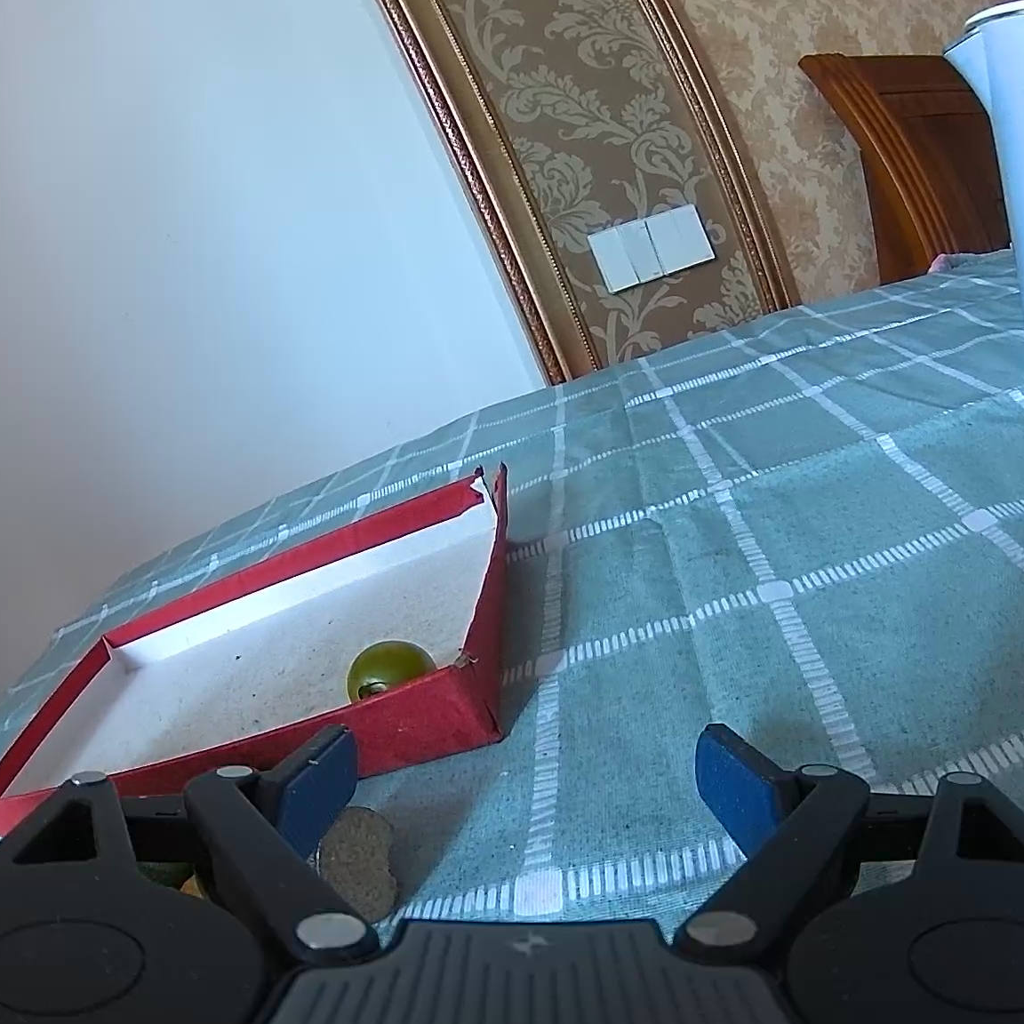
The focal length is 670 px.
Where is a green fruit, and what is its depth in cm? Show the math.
Location: (388, 664)
Endpoints: (347, 681), (422, 650)
Size in the image = √((422 - 347)² + (681 - 650)²) = 81 px
Physical size ≈ 3.0 cm
Depth = focal length × physical size / size in the image = 670 × 3.0 / 81 = 24.8 cm
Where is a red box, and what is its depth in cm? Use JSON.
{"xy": [418, 572], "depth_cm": 37.1}
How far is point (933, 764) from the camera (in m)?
0.142
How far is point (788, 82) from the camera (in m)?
0.816
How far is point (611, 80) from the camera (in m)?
0.740
